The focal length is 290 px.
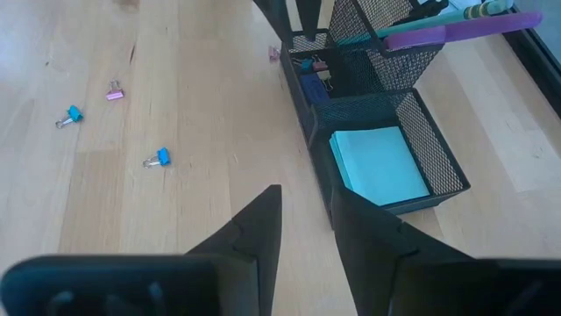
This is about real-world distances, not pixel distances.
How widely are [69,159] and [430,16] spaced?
32.7 cm

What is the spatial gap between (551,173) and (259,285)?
0.361 m

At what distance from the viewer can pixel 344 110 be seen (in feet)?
0.857

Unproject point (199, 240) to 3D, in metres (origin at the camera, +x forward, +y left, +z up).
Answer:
(0.234, 0.067, -0.068)

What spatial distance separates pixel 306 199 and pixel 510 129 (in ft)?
0.811

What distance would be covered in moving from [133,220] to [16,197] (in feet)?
0.334

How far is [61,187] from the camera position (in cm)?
24.5

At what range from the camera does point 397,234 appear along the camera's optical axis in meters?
0.069

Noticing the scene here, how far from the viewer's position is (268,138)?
0.283m

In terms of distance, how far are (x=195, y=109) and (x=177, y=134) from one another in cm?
3.3

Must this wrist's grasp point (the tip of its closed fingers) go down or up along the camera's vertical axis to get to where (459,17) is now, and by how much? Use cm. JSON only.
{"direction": "up", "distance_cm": 10.6}

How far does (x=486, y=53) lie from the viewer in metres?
0.362

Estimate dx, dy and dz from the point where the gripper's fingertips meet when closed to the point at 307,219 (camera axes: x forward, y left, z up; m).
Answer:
(0.140, -0.013, -0.035)

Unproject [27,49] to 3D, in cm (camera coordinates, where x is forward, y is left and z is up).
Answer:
(30.8, 27.7, 11.8)

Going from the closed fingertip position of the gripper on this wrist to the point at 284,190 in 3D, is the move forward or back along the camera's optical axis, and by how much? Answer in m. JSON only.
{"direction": "forward", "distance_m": 0.150}

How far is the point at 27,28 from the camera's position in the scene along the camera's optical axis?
321mm

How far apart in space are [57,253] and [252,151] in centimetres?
17.8

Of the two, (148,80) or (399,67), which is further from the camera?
(148,80)

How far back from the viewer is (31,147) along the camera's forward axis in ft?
0.849

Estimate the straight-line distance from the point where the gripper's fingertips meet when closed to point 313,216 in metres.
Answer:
0.147

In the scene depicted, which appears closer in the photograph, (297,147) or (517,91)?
(297,147)

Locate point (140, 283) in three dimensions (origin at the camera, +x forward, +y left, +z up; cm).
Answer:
(3.5, 1.7, -1.5)

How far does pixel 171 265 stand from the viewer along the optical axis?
34 mm

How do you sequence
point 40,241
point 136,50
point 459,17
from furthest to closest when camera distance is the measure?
point 136,50 → point 40,241 → point 459,17

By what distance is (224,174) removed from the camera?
0.859 feet

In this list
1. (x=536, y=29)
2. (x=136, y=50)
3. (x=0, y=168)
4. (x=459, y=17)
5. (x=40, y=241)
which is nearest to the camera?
(x=459, y=17)
